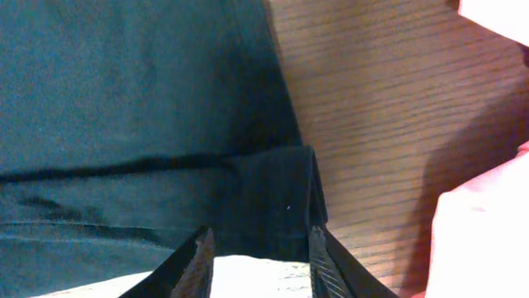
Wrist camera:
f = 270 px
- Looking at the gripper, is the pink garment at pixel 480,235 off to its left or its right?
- Right
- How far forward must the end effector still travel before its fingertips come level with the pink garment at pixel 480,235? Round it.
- 0.01 m
